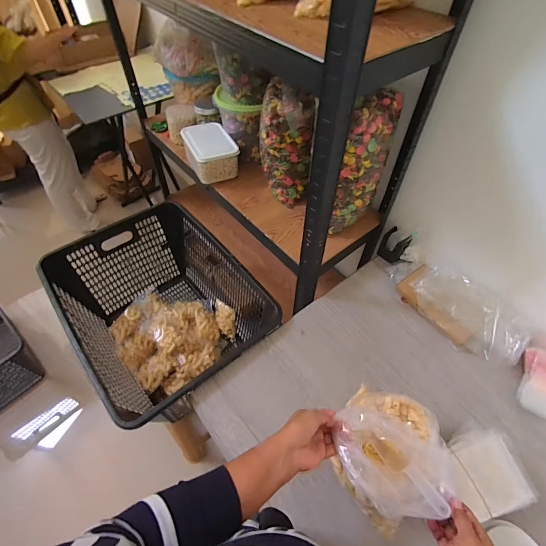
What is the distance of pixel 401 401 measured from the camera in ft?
1.936

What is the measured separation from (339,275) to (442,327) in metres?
0.452

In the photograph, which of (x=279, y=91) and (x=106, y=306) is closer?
(x=279, y=91)

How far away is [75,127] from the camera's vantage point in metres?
2.105

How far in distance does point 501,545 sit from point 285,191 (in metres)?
0.863

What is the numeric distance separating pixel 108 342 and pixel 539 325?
1113 millimetres

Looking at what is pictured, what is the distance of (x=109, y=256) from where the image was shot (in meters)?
1.024

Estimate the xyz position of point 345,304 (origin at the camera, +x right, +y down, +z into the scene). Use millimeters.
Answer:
(188, 83, 847)

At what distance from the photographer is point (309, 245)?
72.0 centimetres

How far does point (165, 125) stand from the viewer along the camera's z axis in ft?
3.723

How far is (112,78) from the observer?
1295 millimetres

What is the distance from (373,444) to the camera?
0.571 meters

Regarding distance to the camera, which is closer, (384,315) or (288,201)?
(384,315)

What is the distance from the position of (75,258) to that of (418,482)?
987 mm

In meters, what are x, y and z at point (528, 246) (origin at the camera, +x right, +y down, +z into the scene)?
(0.547, -0.057, 0.692)

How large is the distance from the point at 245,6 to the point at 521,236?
713 mm

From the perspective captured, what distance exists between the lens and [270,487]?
16.69 inches

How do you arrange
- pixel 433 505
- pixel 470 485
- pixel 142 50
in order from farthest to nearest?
pixel 142 50 → pixel 470 485 → pixel 433 505

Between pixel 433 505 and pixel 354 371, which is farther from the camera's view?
pixel 354 371

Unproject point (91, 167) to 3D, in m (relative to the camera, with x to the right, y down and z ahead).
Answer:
(-1.272, -0.737, 2.272)

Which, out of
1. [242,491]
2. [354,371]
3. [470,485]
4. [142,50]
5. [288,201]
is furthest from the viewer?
[142,50]

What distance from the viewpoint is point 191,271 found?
122.0cm

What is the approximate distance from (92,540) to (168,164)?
1.831 meters
